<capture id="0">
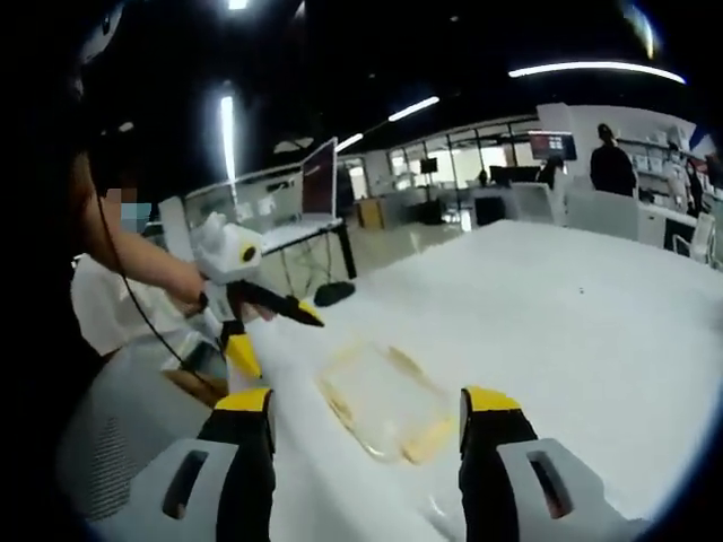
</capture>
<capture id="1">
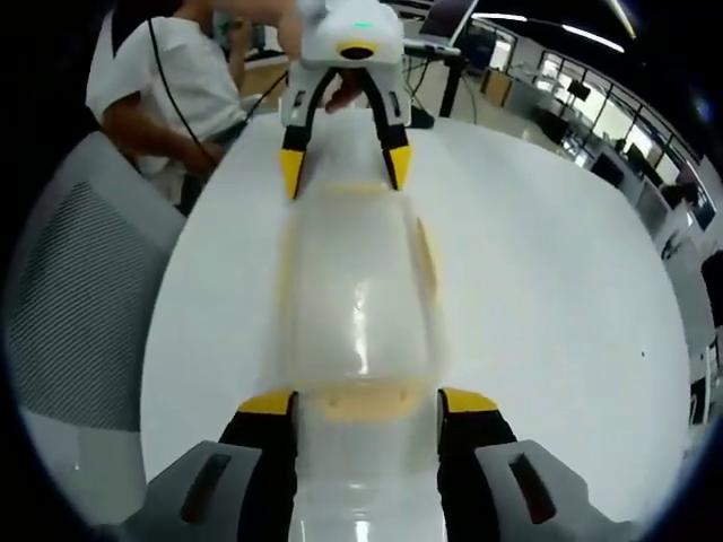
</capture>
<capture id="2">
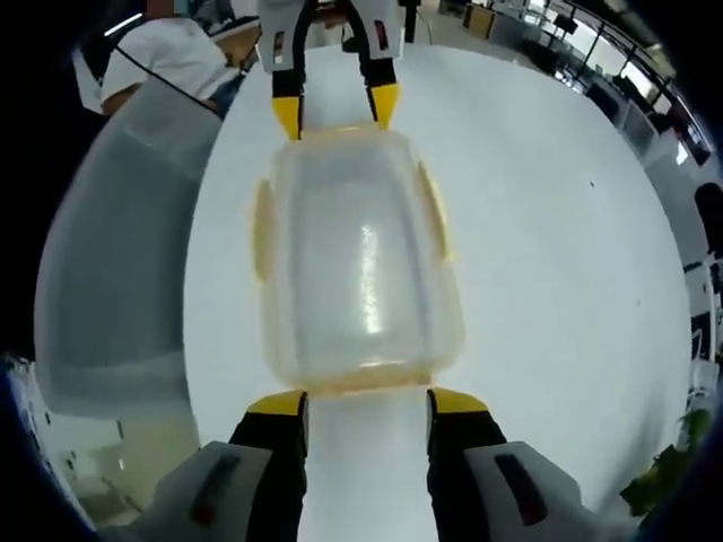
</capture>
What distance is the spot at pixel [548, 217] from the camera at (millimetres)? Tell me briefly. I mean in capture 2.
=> Approximately 220 millimetres.
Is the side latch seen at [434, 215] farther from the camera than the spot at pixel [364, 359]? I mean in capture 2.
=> yes
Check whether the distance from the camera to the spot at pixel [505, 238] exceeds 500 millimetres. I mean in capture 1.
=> no
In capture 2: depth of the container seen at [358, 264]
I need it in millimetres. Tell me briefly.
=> 206 millimetres, roughly.
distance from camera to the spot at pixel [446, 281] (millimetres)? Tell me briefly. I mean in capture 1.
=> 187 millimetres from the camera.
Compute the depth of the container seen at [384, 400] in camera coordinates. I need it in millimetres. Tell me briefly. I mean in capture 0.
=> Approximately 253 millimetres.
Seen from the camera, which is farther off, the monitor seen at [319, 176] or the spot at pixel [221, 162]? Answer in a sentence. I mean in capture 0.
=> The spot at pixel [221, 162] is further away.
